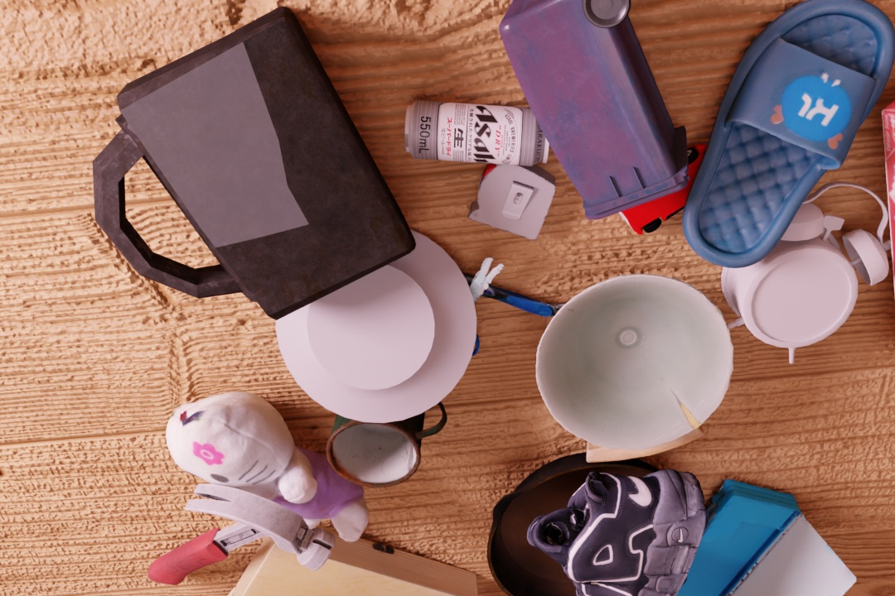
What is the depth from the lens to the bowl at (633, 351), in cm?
68.0
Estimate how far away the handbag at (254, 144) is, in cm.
56.8
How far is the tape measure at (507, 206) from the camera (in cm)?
62.1
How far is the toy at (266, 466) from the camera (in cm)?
73.4
